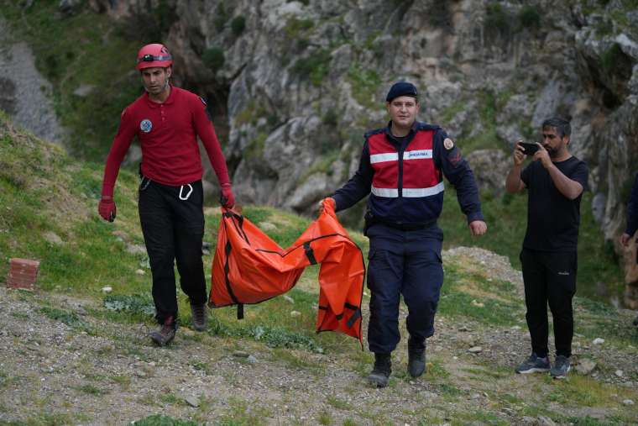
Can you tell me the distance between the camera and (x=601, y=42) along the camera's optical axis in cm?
2473

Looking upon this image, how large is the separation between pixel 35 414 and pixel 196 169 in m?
2.64

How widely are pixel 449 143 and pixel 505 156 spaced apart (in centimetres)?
2381

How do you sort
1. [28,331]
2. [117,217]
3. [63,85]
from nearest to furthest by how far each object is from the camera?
[28,331] < [117,217] < [63,85]

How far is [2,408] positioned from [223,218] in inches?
108

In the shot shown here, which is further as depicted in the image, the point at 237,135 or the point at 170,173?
the point at 237,135

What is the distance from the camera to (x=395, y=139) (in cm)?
659

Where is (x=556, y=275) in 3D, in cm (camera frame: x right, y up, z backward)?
(220, -57, -734)

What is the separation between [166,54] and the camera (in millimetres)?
6625

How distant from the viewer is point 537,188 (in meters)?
7.37

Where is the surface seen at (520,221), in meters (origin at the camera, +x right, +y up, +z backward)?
(6.68, -0.28, -26.41)

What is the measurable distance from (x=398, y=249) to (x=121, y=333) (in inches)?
102

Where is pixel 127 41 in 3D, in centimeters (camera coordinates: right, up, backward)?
(-1345, 1201, -5569)

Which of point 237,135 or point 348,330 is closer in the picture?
point 348,330

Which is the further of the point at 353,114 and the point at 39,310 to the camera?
the point at 353,114

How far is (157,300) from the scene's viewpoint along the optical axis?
22.6 feet

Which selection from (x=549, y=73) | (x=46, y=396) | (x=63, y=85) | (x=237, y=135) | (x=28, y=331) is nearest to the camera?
(x=46, y=396)

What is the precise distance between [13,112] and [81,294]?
47029 mm

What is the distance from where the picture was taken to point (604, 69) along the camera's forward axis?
24812mm

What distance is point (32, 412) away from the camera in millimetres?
4980

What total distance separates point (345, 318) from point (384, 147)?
1.52 m

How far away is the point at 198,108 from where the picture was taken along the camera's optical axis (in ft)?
22.4

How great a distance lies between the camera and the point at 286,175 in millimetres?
34281
